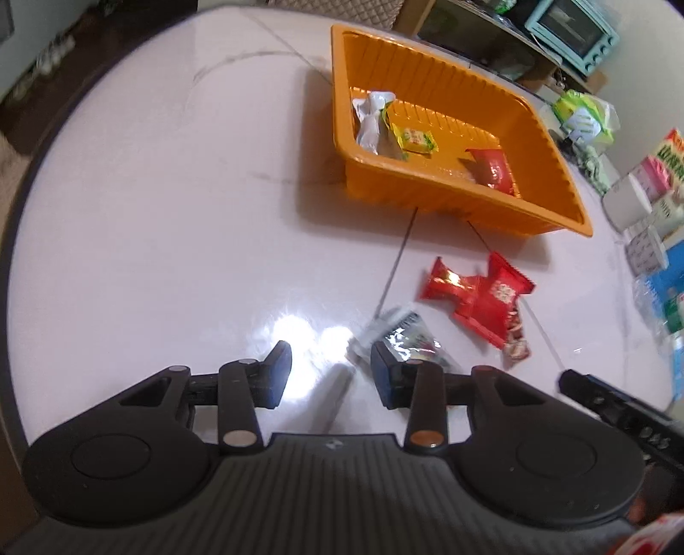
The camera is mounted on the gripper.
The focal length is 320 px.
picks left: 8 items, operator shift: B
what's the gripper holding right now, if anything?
nothing, it's empty

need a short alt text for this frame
Gripper over a white table with wrapped snacks and an orange basket

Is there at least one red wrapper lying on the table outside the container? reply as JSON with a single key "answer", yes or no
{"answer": "yes"}

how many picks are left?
8 items

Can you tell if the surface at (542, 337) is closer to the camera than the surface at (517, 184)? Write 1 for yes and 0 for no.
1

